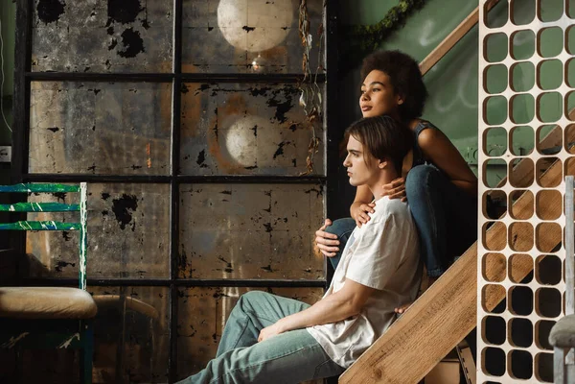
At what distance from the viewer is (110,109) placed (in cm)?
357

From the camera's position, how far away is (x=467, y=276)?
2146mm

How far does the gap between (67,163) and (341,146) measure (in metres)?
1.37

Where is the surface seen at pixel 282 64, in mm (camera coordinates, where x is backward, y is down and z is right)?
(-3555, -636, -26)

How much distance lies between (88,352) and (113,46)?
1.59m

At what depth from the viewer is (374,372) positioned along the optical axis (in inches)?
87.8

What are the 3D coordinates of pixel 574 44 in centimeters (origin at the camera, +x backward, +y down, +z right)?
(-357, -74, 144)

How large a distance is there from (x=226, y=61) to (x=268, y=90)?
26 centimetres

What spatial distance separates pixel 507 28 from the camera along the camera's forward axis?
202 centimetres

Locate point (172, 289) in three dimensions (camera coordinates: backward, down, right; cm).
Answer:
(-349, 48, -57)

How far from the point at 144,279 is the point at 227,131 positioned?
84 centimetres

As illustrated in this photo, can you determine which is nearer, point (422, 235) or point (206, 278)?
point (422, 235)

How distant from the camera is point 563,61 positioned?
6.45 feet

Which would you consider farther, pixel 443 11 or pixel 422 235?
pixel 443 11

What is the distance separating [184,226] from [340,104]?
101cm

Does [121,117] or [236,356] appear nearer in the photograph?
[236,356]

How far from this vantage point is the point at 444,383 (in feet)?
8.92

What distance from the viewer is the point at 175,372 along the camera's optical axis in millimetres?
3438

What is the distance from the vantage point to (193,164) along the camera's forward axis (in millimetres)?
3561

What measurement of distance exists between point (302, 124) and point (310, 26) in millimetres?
490

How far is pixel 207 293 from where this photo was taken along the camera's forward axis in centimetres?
351
